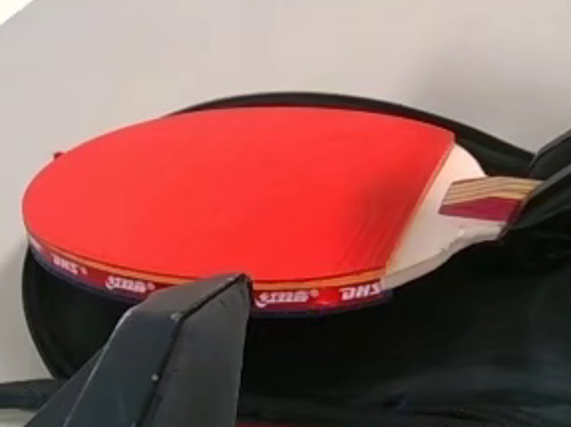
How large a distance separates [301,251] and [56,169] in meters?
0.107

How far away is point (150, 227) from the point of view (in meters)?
0.246

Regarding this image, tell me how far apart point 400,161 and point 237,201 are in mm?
57

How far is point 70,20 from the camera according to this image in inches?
18.45

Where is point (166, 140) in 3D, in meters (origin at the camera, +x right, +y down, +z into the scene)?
(-0.043, -0.027, 0.301)

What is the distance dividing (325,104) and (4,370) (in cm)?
15.7

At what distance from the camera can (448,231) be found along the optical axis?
229 millimetres

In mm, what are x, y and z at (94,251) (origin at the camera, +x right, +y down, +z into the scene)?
(-54, 11, 237)

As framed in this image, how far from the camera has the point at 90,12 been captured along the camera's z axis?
0.471 metres

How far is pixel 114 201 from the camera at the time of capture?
26.3 cm

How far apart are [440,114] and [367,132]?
5.0 cm

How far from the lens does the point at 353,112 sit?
30.2 centimetres

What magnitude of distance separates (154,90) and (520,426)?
0.829ft

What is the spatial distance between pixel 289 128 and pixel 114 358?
22.6 cm

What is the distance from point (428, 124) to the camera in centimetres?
28.9

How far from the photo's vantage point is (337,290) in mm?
214

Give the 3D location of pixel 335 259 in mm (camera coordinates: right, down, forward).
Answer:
(14, 13, 224)

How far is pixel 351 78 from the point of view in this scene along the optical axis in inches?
14.00
